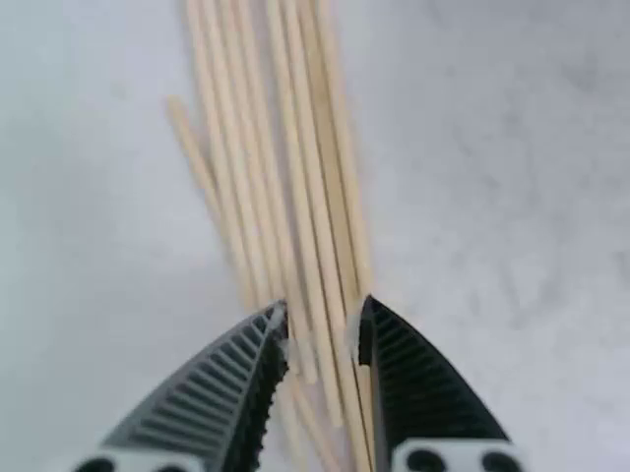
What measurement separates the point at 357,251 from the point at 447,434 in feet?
0.288

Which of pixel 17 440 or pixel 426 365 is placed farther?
pixel 17 440

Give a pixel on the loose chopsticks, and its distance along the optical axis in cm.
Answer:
[299,177], 16.2 cm

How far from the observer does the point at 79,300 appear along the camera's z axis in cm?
20.0

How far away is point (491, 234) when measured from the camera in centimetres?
16.4

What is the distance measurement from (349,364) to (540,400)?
76mm

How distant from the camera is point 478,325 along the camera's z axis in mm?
172

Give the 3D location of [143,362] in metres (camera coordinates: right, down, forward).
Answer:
(-0.074, 0.059, 0.204)

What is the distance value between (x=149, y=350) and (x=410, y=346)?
0.135 metres

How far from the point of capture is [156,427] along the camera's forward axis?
0.283 ft

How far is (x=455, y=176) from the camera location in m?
0.163

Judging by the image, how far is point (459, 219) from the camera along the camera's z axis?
0.542ft

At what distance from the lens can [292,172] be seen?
16.2 cm

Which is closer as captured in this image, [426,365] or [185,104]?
[426,365]

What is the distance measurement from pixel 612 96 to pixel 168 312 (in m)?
0.187

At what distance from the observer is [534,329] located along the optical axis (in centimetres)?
16.9

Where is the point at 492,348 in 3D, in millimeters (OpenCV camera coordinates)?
(71, 45, 173)

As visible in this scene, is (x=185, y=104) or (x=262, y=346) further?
(x=185, y=104)
